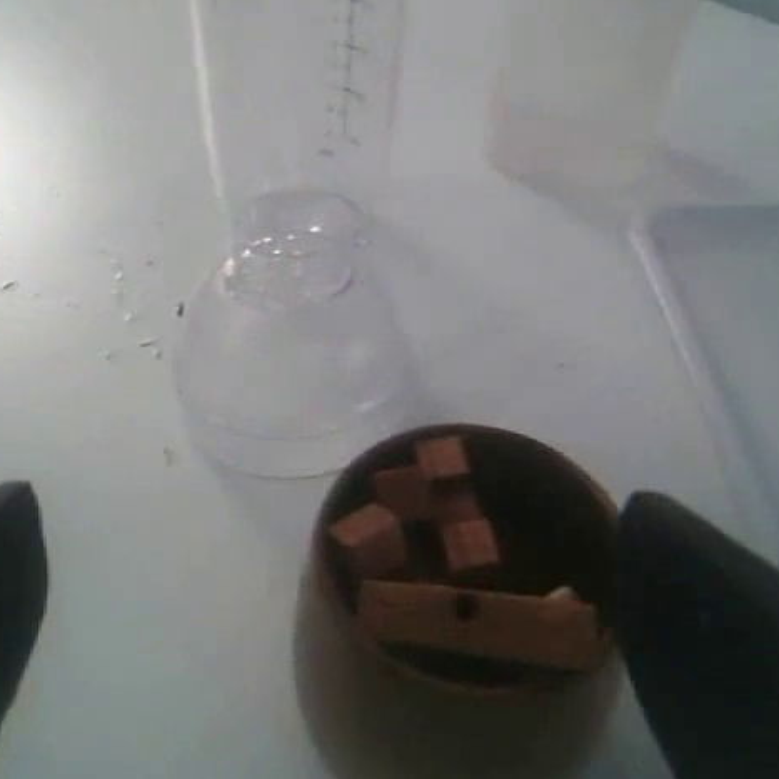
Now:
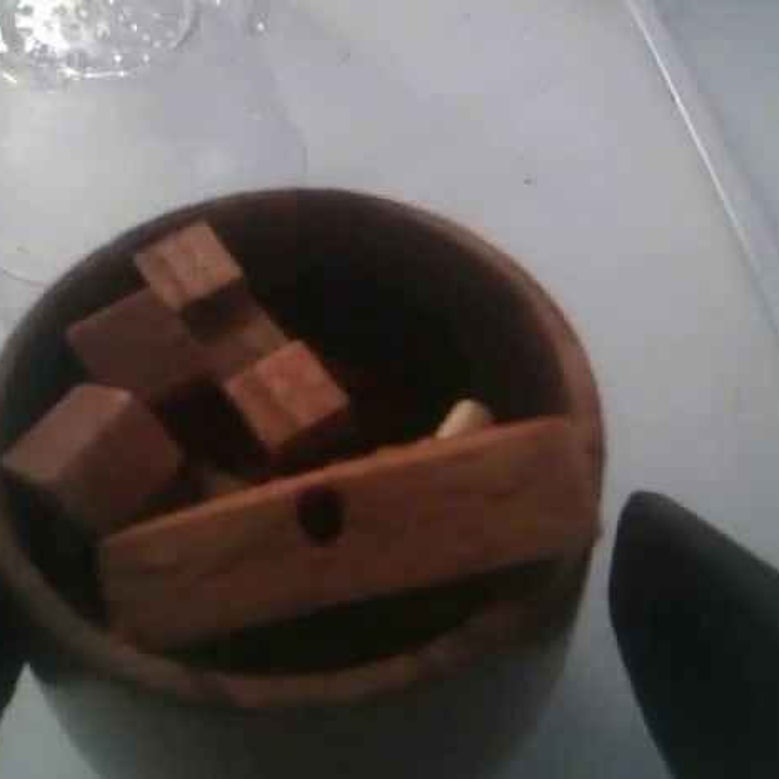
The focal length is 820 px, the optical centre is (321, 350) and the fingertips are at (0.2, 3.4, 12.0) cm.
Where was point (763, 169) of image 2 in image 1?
[732, 365]
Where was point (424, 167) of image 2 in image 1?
[491, 351]
